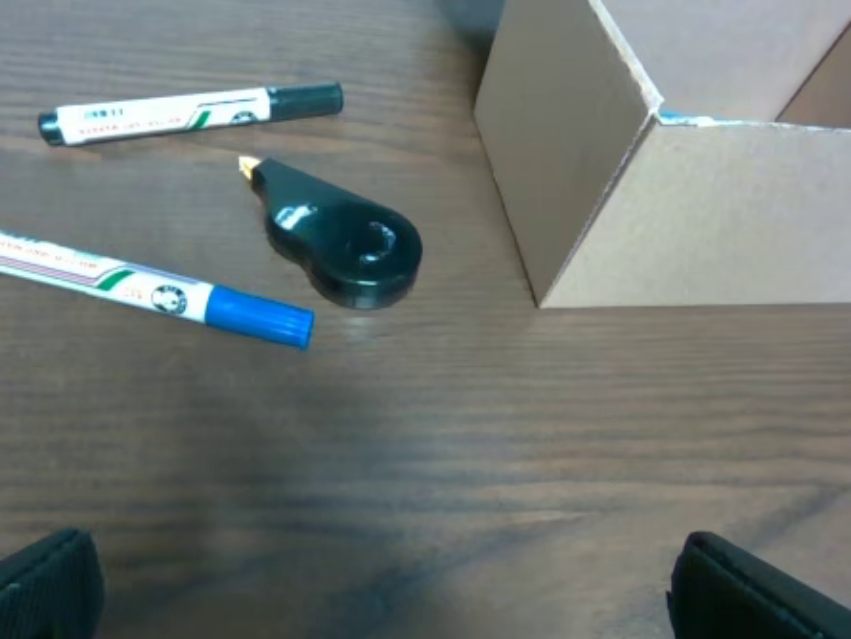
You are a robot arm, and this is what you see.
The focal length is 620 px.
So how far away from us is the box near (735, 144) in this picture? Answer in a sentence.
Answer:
The estimated depth of the box near (735, 144) from the camera is 195 mm.
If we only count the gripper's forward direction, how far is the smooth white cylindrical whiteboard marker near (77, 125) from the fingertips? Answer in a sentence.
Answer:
The fingertips would draw even with the smooth white cylindrical whiteboard marker near (77, 125) after a forward move of 212 mm.
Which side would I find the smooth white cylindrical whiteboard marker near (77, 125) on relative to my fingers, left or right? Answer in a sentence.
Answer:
The smooth white cylindrical whiteboard marker near (77, 125) is positioned to the gripper's left.
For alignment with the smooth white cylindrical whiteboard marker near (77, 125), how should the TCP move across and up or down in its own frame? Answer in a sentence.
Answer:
To center the smooth white cylindrical whiteboard marker near (77, 125) on the tool axis, the gripper moves 132 mm left and 40 mm up.
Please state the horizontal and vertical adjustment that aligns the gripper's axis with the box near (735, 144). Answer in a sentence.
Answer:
Aiming the tool tip at the box near (735, 144) without moving forward requires 113 mm right and 44 mm up.
